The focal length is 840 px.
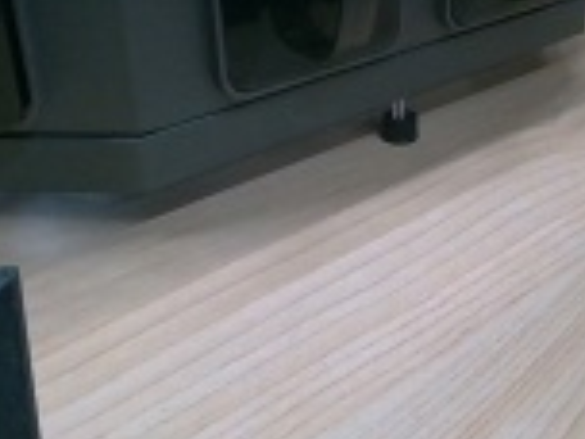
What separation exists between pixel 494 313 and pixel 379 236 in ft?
0.17

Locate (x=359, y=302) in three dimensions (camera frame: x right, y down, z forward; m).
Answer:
(0.020, 0.025, 0.246)

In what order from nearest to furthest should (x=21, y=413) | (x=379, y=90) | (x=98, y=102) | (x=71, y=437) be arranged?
1. (x=21, y=413)
2. (x=71, y=437)
3. (x=98, y=102)
4. (x=379, y=90)

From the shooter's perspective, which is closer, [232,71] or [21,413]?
[21,413]

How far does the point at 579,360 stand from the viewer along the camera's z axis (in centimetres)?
22.3

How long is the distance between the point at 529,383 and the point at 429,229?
0.08 metres

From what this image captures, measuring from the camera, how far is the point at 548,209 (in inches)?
11.54

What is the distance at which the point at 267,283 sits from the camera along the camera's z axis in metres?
0.25

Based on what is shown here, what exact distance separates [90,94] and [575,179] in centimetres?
18.0

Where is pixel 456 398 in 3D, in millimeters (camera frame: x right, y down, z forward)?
(42, 46, 210)

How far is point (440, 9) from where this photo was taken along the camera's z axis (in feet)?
1.04

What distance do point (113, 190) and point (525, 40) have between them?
0.651 ft

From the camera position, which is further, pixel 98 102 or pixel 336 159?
pixel 336 159

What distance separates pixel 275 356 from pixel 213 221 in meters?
0.07

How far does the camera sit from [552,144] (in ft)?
1.12

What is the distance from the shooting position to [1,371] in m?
0.09

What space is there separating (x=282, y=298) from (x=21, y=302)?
0.524 ft

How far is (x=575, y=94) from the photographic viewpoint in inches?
15.23

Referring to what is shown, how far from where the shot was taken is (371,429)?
0.661ft

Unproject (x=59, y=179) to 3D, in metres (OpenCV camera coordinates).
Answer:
(-0.072, -0.012, 0.265)

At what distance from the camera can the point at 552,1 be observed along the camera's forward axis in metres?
0.36

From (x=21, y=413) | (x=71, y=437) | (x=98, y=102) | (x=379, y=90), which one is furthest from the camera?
(x=379, y=90)

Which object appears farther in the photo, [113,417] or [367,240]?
[367,240]
